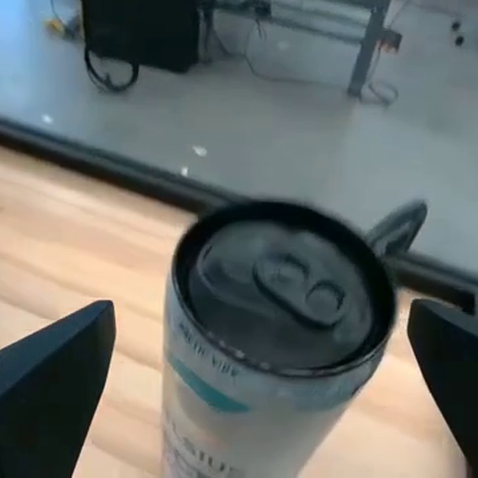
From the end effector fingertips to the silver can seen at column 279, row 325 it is 0.017 meters.
